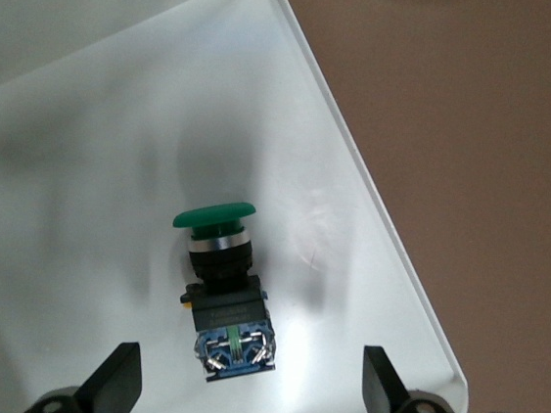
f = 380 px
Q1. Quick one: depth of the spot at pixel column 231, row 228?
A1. 0.188 metres

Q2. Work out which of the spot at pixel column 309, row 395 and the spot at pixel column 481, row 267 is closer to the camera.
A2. the spot at pixel column 309, row 395

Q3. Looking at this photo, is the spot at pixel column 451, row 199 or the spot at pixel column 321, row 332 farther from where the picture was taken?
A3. the spot at pixel column 451, row 199

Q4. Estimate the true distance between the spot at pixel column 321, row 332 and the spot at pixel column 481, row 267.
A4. 0.138 metres

